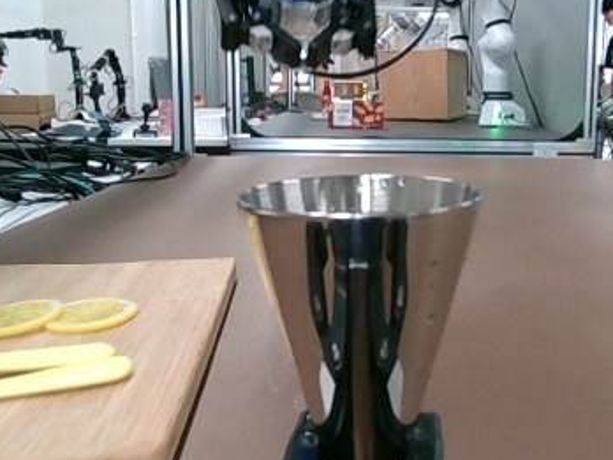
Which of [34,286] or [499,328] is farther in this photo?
[34,286]

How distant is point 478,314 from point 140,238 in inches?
16.62

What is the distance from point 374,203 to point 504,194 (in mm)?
956

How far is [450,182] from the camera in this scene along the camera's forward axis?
144 mm

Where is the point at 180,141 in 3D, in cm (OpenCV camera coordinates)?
(-28.4, -20.5, 162.4)

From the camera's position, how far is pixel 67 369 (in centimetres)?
37.7

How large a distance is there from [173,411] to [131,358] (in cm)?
7.5

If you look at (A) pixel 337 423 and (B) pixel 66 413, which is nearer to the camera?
(A) pixel 337 423

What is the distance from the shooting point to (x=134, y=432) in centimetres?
31.8

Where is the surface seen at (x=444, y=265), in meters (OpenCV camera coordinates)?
(0.025, 0.006, 0.121)

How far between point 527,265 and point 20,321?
1.419 ft

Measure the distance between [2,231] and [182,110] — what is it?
0.831 meters

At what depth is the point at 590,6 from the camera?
6.841ft

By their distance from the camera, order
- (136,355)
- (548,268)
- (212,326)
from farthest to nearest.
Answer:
(548,268) > (212,326) > (136,355)

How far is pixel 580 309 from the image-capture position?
1.672 feet

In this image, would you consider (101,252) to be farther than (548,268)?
Yes

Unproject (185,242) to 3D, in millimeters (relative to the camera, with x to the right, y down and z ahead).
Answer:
(-127, 12, 765)

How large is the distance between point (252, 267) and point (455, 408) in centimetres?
32.6

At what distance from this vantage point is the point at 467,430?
13.41 inches

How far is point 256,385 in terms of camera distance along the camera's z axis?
40.2cm

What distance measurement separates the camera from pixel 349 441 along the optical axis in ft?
0.433

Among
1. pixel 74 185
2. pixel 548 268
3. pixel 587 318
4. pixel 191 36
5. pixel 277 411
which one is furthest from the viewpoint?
pixel 191 36

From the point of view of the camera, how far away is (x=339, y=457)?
0.135m
